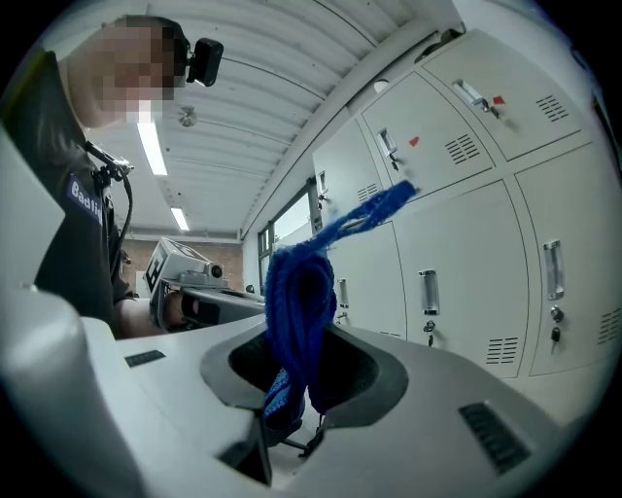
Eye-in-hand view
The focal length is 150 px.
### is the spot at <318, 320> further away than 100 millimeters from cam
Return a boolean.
false

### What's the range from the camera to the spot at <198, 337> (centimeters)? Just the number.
5.4

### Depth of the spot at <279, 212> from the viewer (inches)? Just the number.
125.0

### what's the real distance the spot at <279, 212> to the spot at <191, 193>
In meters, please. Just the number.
1.815

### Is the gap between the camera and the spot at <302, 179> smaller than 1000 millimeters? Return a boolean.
false

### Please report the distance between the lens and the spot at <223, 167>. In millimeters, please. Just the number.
1875

